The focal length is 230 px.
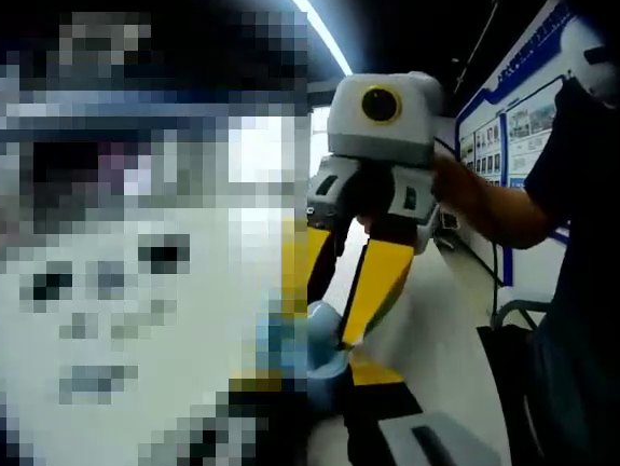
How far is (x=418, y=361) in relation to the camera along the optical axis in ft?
0.372

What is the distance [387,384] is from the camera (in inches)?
2.85

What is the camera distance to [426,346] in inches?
4.98

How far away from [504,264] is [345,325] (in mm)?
2442

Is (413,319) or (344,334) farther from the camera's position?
(413,319)

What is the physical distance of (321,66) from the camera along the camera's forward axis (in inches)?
118.80

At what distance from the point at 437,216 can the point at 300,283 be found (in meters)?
0.086

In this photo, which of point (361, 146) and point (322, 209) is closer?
point (322, 209)

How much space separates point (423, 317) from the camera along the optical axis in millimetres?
161

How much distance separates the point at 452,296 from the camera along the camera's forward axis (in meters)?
0.191

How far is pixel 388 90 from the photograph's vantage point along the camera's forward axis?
0.118m

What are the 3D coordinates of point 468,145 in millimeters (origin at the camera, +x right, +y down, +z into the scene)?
(2542, -1497, 2844)

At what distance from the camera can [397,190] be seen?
12.6 cm

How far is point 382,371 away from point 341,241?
0.231 ft

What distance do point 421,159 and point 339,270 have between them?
164mm

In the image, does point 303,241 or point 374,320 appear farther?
point 303,241

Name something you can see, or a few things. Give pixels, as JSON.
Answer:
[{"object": "case", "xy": [315, 344]}]

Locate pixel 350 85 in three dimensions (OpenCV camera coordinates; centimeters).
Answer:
(2.6, -9.8, 12.5)
